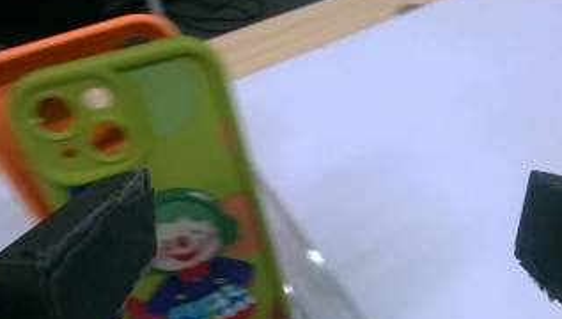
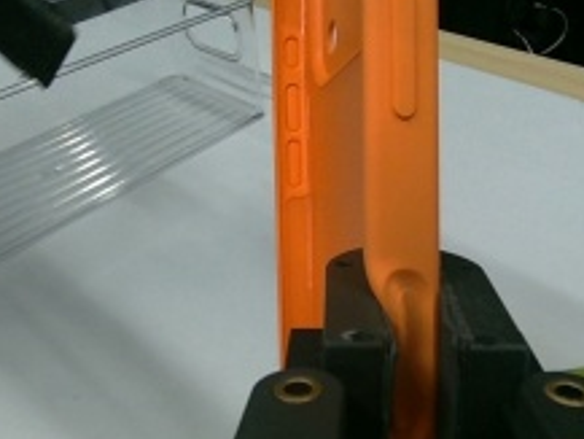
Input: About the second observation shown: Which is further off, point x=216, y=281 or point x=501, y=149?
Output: point x=501, y=149
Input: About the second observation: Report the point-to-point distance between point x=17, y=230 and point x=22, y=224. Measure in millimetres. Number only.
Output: 4
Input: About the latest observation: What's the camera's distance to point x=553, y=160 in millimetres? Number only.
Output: 316
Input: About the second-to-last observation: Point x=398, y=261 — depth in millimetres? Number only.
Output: 231
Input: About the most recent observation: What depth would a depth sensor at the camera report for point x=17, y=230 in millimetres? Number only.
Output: 306
